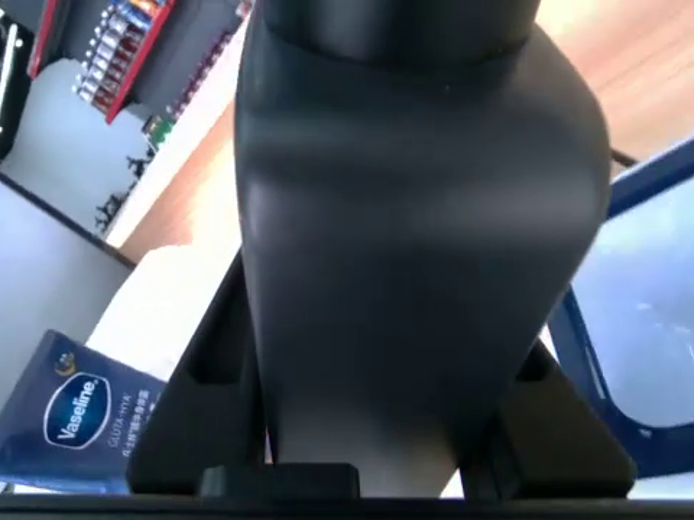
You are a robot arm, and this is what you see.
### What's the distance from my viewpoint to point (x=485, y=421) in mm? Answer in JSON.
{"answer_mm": 75}

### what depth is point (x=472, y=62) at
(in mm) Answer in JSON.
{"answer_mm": 47}

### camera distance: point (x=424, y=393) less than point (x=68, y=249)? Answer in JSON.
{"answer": true}

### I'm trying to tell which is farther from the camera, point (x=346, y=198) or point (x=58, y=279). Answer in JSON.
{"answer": "point (x=58, y=279)"}

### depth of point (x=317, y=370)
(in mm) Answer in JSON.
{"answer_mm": 63}

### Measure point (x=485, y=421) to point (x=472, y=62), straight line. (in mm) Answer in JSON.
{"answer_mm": 54}

